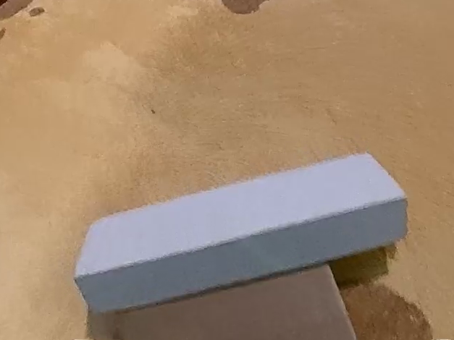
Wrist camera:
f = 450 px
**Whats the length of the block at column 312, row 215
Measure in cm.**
9.0

